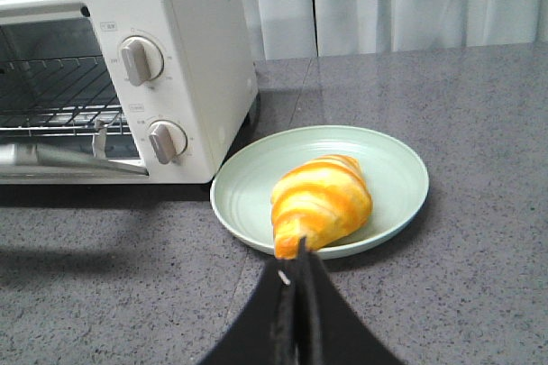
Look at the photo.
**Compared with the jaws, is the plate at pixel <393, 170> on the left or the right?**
right

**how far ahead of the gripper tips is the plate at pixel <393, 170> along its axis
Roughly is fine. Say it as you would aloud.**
thirty centimetres

